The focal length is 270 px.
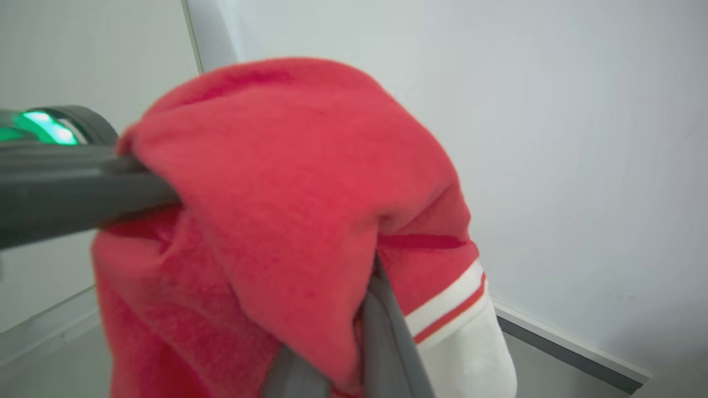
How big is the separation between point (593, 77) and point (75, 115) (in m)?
0.51

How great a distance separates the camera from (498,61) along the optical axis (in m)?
0.39

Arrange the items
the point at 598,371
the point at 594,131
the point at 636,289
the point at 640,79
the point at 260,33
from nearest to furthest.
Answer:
1. the point at 640,79
2. the point at 594,131
3. the point at 636,289
4. the point at 598,371
5. the point at 260,33

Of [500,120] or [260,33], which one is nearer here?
[500,120]

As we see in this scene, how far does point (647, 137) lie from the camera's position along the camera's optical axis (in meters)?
0.32

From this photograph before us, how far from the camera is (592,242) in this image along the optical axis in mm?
424

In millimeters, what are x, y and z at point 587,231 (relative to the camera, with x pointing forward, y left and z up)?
(422, -383, -17)

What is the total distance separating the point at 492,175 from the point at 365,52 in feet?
1.12

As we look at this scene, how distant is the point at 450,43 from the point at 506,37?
8.4cm

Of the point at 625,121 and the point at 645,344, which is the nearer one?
the point at 625,121

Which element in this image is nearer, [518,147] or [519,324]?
[518,147]

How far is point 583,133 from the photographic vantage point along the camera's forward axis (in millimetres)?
368

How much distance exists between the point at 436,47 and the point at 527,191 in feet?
0.95

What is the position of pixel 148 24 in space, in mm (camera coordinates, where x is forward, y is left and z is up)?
(495, 389, 379)

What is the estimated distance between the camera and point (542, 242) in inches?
18.79

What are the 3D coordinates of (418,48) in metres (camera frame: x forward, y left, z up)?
(0.461, -0.117, 0.302)

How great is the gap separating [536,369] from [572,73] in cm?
52.4

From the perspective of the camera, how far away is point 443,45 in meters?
0.43

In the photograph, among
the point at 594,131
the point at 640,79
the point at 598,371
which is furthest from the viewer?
the point at 598,371

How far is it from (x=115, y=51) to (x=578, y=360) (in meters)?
1.06

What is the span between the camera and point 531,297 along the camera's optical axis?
54.3 cm

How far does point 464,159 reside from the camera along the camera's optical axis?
500mm

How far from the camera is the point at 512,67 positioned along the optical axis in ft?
1.27
